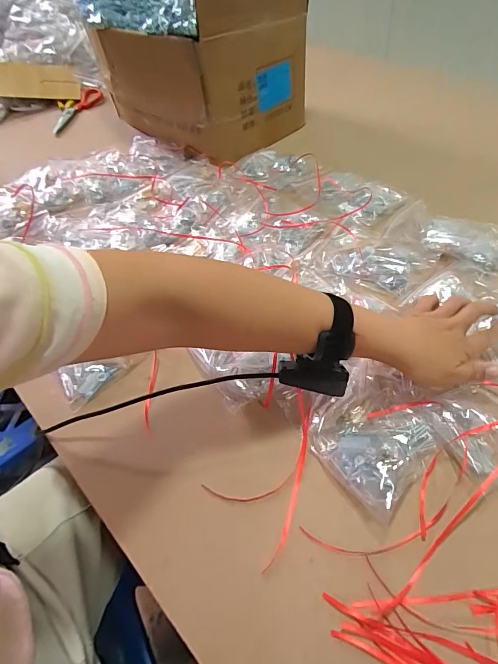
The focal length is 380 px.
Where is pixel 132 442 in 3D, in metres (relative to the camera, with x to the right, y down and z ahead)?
(-0.117, 0.115, 0.441)

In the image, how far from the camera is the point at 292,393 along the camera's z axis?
1.423ft

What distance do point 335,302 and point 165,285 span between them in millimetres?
157

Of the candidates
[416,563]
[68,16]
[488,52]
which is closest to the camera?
[416,563]

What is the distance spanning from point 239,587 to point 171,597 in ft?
0.184

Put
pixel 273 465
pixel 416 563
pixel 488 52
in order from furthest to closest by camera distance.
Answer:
pixel 488 52, pixel 273 465, pixel 416 563

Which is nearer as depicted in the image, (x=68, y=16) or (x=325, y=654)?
(x=325, y=654)

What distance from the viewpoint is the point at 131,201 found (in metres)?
0.727

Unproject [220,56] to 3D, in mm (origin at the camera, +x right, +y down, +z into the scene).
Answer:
(-47, -526, 711)

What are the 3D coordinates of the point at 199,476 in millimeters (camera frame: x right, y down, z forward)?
(-43, 142, 404)

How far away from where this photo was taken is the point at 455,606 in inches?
11.85

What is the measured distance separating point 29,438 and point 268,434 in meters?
0.957

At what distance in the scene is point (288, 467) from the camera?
38.9 cm

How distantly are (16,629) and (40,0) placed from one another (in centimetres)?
145.4

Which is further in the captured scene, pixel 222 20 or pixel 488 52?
pixel 488 52

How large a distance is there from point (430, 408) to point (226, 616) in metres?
0.261

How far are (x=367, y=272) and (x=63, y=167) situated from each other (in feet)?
2.119

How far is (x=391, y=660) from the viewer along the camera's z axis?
29.2 cm

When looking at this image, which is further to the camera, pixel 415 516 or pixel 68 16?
pixel 68 16

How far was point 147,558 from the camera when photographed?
0.369 meters

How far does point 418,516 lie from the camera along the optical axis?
34.3 cm

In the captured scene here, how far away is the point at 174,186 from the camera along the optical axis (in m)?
0.725

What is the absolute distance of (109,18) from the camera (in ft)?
2.314
